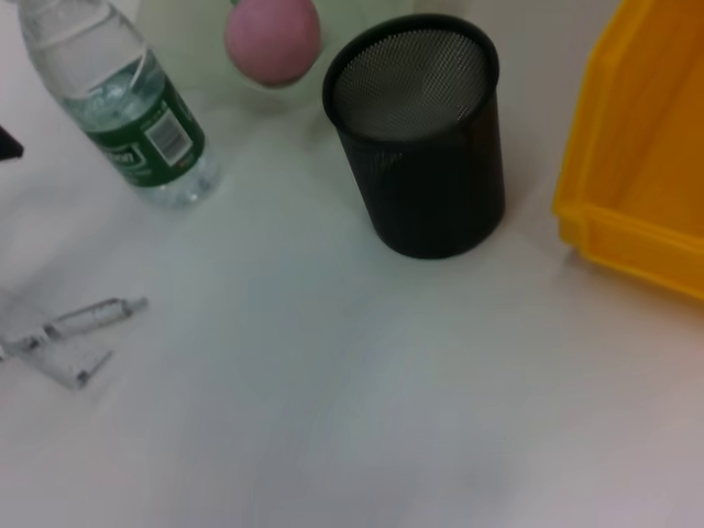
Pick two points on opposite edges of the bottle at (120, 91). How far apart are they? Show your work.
Physical span ≈ 5.8 cm
Edge pixels: (78, 125), (158, 61)
Span in the image = √((158 − 78)² + (125 − 61)²) = 102 px
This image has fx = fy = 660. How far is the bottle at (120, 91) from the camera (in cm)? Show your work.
Distance from the camera = focal length × physical span ÷ span in the image = 660 × 5.8 ÷ 102 = 37.5 cm
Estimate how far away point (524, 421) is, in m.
0.320
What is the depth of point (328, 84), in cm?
32.1
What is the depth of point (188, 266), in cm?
42.0
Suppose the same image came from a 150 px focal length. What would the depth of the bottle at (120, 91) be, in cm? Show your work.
Distance from the camera = focal length × physical span ÷ span in the image = 150 × 5.8 ÷ 102 = 8.5 cm
